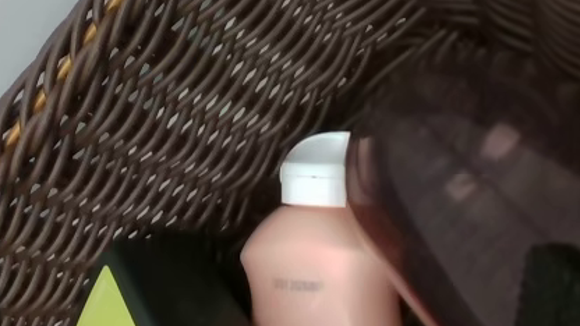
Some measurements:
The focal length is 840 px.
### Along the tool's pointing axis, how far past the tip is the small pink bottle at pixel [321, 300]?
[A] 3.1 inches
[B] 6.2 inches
A

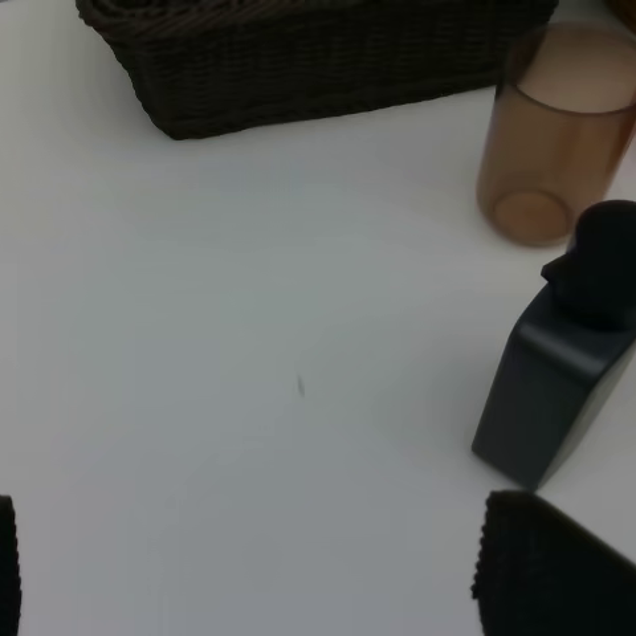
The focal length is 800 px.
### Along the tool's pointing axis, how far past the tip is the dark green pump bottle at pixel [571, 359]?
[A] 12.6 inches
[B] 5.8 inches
B

